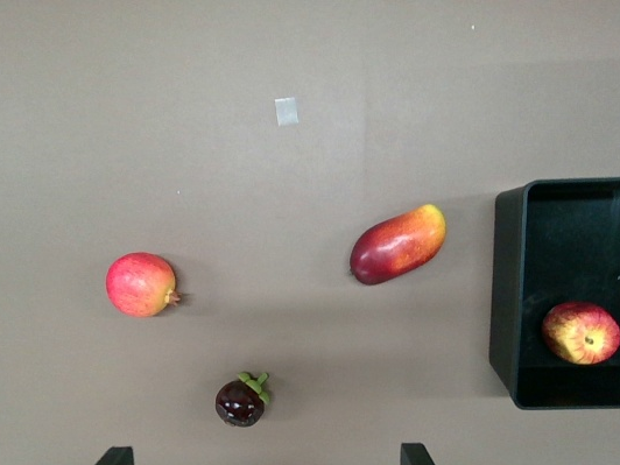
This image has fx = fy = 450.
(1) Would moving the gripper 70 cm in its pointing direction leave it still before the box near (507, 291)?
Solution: no
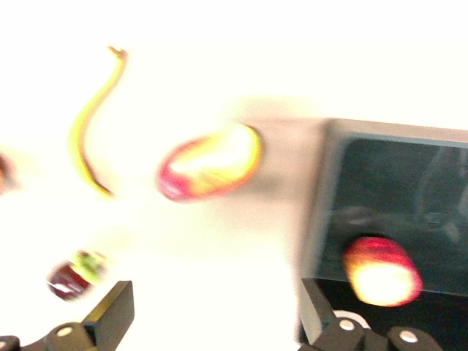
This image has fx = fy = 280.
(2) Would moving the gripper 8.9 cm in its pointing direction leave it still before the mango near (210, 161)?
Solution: yes
